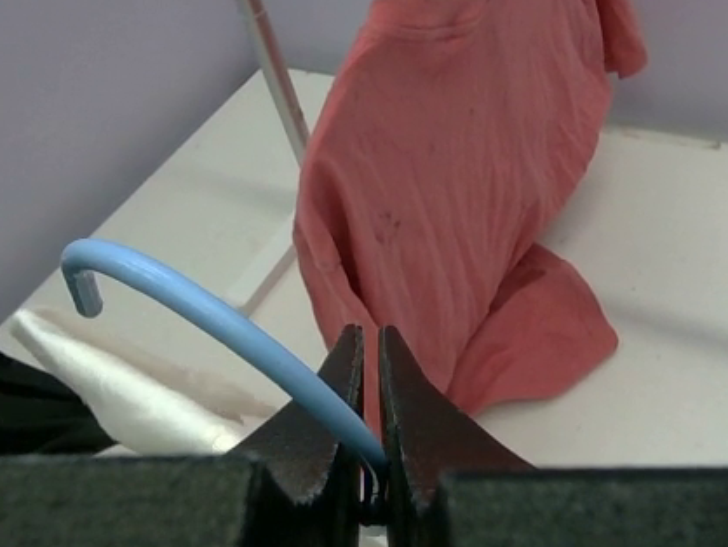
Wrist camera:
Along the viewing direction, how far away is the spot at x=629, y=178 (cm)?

roughly 71 centimeters

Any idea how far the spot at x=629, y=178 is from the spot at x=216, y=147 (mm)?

roughly 540 millimeters

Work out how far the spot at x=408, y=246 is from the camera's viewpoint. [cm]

roughly 44 centimeters

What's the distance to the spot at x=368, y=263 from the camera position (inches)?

roughly 16 inches

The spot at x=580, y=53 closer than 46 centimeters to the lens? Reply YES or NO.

NO

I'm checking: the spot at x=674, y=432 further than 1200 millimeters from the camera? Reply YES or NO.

NO

